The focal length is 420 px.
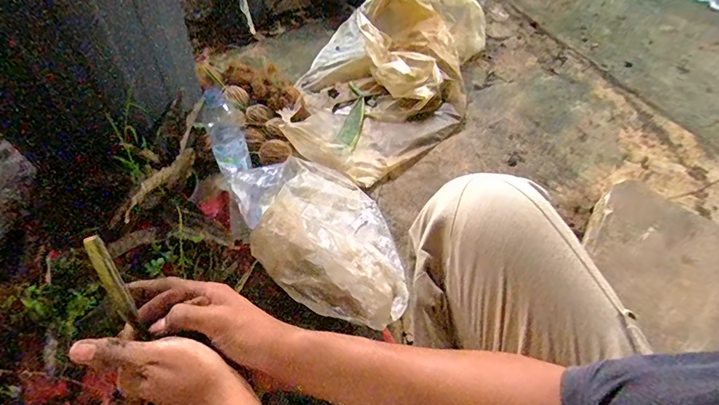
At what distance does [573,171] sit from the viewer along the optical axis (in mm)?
915

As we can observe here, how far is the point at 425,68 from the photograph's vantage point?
1.003 m

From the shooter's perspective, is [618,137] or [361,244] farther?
[618,137]

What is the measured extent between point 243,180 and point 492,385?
1.983 feet

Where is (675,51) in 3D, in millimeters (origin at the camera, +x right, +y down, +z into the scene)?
(785, -378, 1148)

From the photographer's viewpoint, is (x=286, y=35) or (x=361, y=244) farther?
(x=286, y=35)

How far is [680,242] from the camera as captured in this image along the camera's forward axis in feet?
2.431

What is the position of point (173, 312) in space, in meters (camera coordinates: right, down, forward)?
(-0.139, 0.082, 0.298)

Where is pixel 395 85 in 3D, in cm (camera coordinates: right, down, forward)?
(8.0, -27.1, 99.9)

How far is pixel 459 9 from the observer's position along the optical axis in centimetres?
109.8

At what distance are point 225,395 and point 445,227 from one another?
0.760ft

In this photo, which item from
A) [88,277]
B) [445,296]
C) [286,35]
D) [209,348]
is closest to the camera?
[209,348]

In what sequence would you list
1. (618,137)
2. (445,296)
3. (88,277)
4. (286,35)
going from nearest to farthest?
(445,296)
(88,277)
(618,137)
(286,35)

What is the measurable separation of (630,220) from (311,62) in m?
0.822

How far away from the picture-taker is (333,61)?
3.699 ft

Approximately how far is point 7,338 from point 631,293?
3.137 ft

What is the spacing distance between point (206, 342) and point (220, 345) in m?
0.012

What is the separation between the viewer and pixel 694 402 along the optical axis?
25.2cm

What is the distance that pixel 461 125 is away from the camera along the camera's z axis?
3.234 ft

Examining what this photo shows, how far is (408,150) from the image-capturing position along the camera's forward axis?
92.6cm

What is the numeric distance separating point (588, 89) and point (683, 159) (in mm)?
256

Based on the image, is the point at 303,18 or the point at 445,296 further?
the point at 303,18

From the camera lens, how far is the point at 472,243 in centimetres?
37.9
